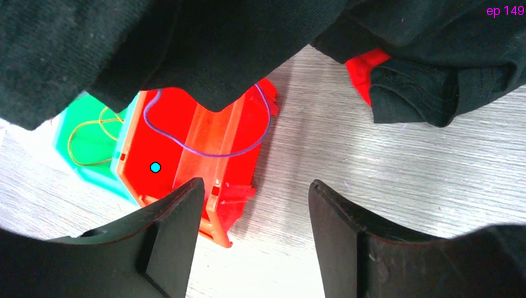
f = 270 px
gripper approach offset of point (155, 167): 10 cm
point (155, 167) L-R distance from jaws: left 11 cm
